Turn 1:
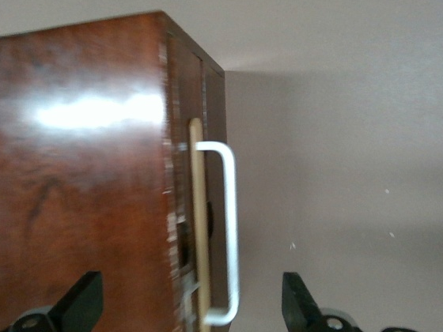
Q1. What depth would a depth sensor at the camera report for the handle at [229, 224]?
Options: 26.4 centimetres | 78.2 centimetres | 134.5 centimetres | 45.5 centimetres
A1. 26.4 centimetres

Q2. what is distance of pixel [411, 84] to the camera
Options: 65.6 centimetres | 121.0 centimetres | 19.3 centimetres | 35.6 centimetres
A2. 35.6 centimetres

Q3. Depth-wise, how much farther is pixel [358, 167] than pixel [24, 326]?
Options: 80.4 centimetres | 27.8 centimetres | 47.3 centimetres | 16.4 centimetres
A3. 27.8 centimetres

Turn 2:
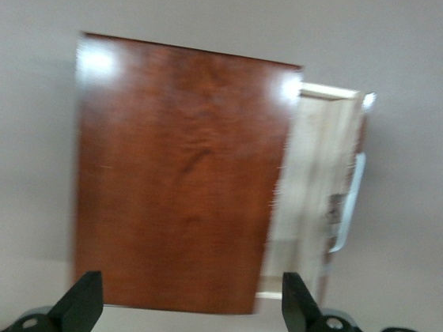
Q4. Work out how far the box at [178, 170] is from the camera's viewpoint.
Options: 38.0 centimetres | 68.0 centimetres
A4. 38.0 centimetres

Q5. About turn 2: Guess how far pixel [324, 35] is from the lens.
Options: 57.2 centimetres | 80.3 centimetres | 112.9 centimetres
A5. 57.2 centimetres

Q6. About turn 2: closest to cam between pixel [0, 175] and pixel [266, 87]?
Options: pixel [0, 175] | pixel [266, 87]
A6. pixel [266, 87]

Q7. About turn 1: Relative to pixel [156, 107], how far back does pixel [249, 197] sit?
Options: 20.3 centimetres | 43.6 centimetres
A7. 20.3 centimetres

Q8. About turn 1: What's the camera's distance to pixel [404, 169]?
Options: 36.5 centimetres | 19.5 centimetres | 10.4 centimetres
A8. 36.5 centimetres

